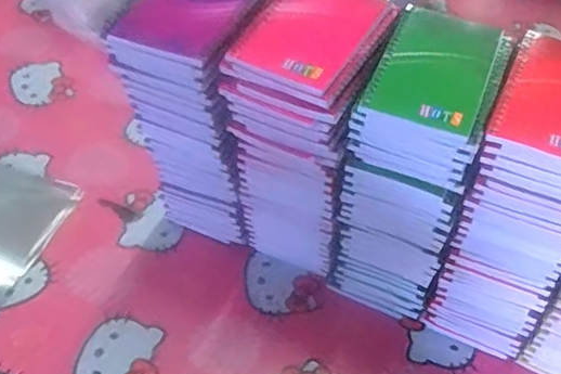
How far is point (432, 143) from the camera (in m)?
0.53
